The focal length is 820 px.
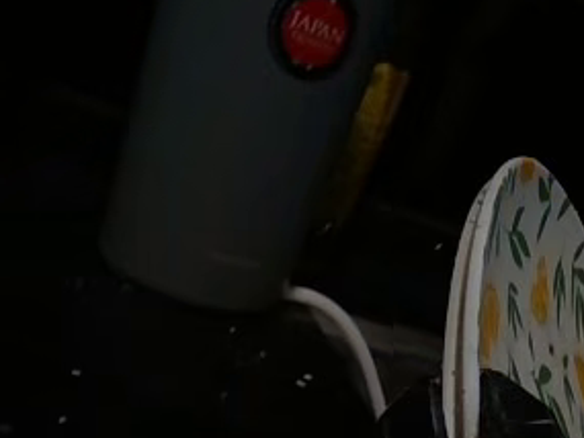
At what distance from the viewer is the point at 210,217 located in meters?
0.423

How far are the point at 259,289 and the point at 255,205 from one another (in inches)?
1.98

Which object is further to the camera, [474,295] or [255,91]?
[255,91]

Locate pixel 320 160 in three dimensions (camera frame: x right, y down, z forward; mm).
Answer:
(16, -30, 436)

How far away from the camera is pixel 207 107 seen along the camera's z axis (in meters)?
0.410

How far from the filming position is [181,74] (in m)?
0.412

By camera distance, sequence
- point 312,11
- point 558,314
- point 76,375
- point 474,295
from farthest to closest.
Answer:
point 312,11 → point 76,375 → point 558,314 → point 474,295

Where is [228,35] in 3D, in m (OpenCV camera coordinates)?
(-0.029, -0.085, 0.401)

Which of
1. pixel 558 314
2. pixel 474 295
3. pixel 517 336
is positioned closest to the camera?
pixel 474 295

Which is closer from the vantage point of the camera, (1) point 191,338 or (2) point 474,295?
(2) point 474,295

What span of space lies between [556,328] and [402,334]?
14.77 inches

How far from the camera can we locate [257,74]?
0.404 metres

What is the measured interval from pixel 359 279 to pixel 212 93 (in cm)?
23.0

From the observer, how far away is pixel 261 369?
40.4 cm

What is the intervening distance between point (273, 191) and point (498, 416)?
0.342 meters

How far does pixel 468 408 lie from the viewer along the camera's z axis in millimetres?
93

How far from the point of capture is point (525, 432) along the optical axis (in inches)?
3.29

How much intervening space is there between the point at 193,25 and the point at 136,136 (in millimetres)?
65

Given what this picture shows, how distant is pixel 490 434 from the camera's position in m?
0.087

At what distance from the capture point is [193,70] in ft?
1.342

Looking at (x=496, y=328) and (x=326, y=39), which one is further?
(x=326, y=39)

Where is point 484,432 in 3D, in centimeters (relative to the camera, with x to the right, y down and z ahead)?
(2.2, 2.5, 9.0)

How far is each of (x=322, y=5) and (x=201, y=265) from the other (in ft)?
0.466
